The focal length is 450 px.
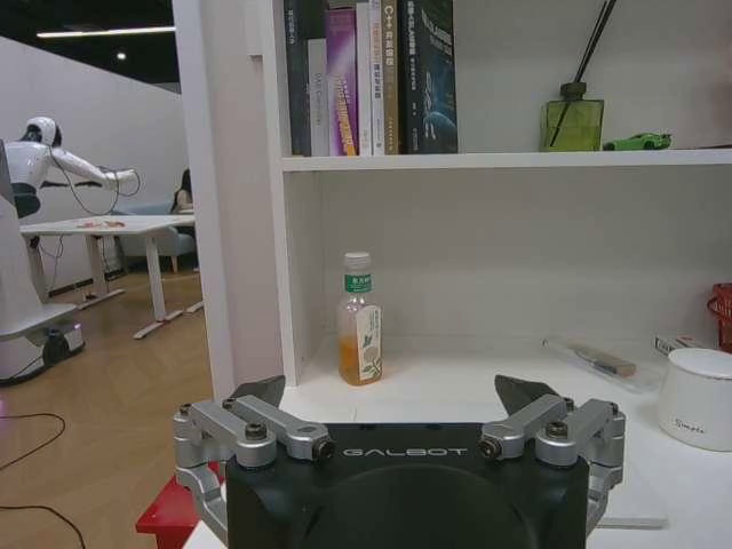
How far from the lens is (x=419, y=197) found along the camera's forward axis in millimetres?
848

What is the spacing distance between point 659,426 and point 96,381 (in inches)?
104.71

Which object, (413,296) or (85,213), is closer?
(413,296)

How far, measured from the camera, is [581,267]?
84.5 centimetres

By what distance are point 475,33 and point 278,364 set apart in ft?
2.197

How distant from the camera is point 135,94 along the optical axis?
5028 mm

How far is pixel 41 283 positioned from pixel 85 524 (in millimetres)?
2391

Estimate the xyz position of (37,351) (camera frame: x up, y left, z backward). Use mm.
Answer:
(-393, 1855, -2514)

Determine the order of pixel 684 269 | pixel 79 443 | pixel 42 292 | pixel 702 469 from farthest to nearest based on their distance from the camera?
pixel 42 292, pixel 79 443, pixel 684 269, pixel 702 469

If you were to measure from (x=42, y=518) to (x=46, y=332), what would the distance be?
145.2 cm

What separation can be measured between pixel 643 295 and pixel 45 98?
4.868 meters

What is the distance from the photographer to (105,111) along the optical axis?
4605 millimetres

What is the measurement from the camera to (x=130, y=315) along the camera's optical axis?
3.569 metres

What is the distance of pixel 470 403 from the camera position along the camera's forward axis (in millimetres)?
644

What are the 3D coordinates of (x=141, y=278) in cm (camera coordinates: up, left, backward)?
(3.4, 232.5, -461.9)

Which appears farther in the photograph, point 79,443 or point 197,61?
point 79,443

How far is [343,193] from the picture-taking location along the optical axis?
0.862 metres

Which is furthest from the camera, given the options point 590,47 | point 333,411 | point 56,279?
point 56,279

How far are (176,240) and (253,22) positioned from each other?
459.0 centimetres

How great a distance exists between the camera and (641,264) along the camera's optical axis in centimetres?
83.2

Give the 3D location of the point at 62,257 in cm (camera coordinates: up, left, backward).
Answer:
(22.3, 283.5, -416.0)

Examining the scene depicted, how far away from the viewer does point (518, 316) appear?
2.889 feet
